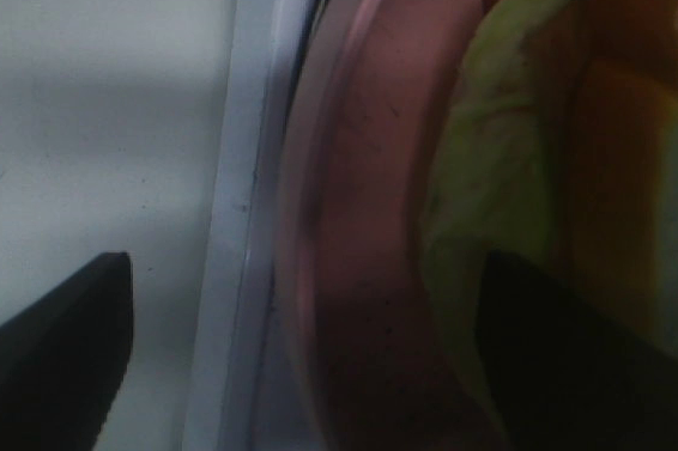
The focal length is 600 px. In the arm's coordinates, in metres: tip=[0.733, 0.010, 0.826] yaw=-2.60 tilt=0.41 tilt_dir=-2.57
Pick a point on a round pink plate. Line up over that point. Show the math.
Round pink plate: pixel (379, 388)
Going straight down, the gripper lands at: (255, 226)
Error right in the image ≈ 0.030 m
Error up in the image ≈ -0.047 m
Image right, in the arm's axes = (cos(yaw), sin(yaw)) = (cos(-2.60), sin(-2.60)) = (-0.857, -0.516)
Image up, in the arm's axes = (-sin(yaw), cos(yaw)) = (0.516, -0.857)
Move = error right × image right + error up × image up = 0.030 × (-0.857, -0.516) + (-0.047) × (0.516, -0.857) = (-0.050, 0.025) m
Goal = tip + move = (0.733, 0.010) + (-0.050, 0.025) = (0.683, 0.035) m
Length of the move = √((-0.050)² + 0.025²) = 0.056 m
Lined up before moving (within 0.02 m)? 0.056 ≥ 0.02, so no
